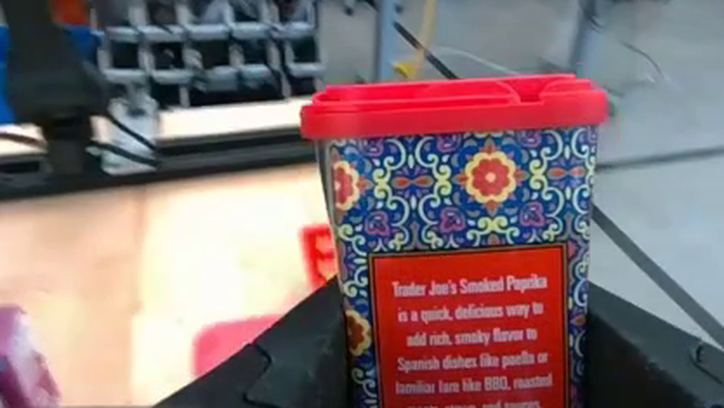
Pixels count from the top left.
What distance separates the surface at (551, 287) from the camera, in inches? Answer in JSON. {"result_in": 3.3}
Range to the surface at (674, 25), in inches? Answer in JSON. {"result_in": 153.6}
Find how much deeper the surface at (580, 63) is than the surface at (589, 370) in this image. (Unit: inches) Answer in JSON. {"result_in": 111.3}
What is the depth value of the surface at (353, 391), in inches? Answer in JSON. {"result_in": 3.5}
